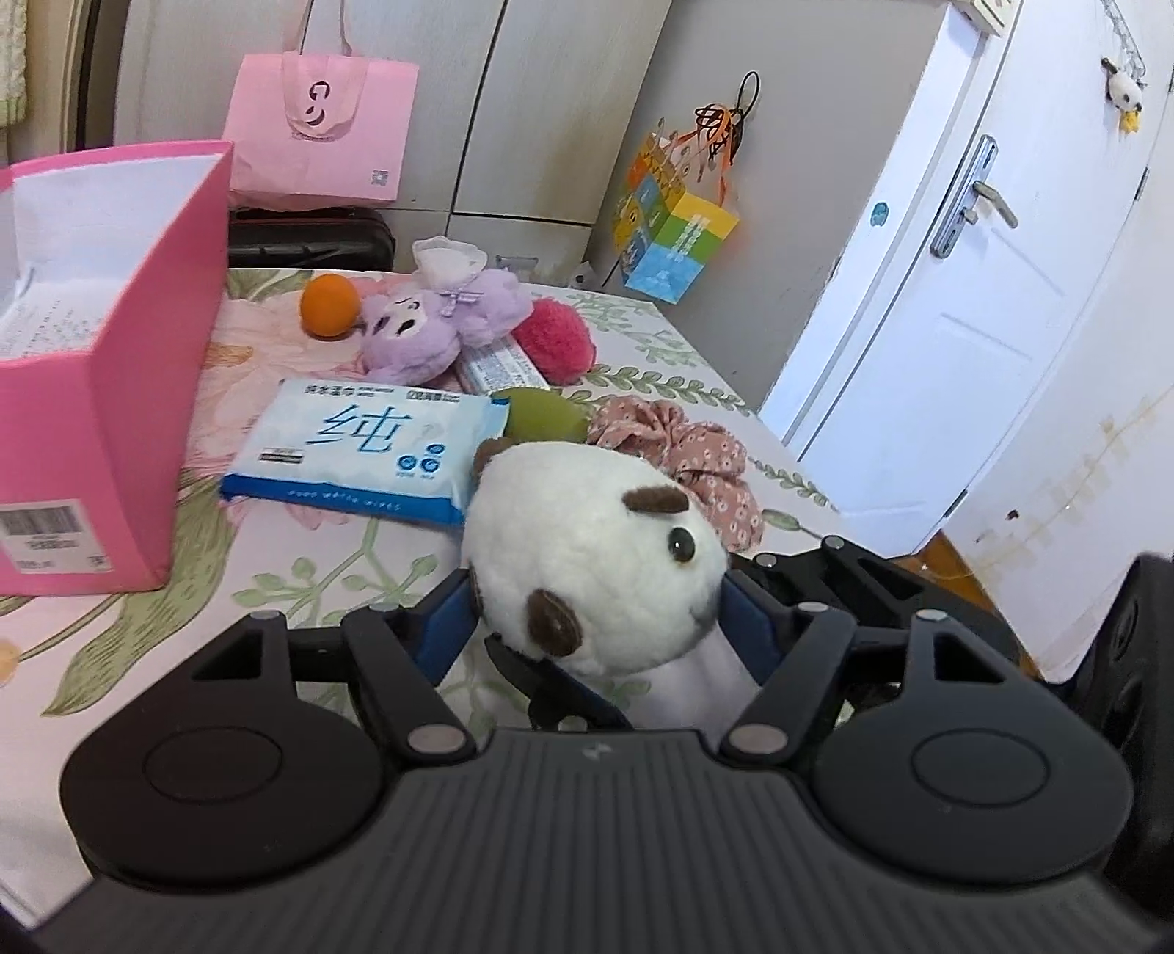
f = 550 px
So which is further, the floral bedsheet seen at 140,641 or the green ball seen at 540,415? the green ball
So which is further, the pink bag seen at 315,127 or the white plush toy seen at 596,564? the pink bag
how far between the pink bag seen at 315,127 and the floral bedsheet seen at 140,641 33 inches
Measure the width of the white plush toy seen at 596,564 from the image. 3 inches
